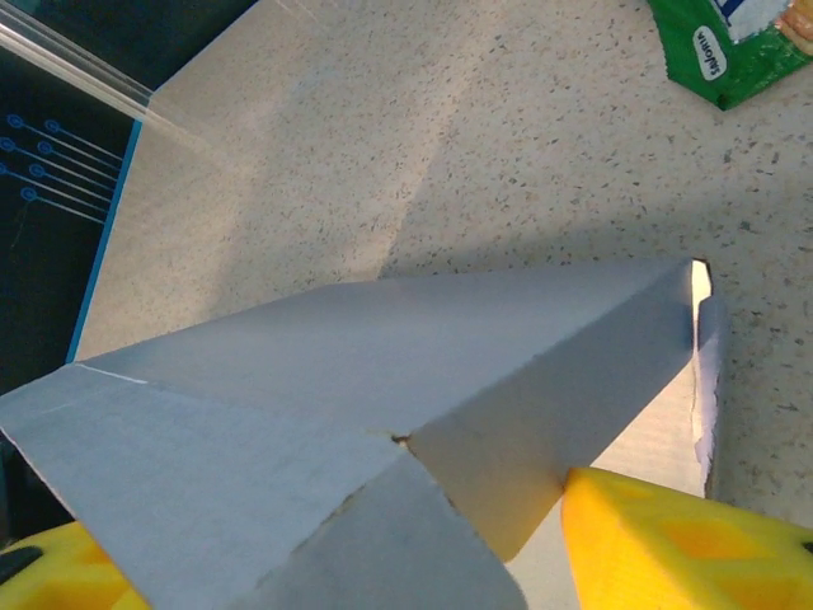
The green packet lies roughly 22.2 cm from the fingertips.
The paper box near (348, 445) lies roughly 3.1 cm from the fingertips.
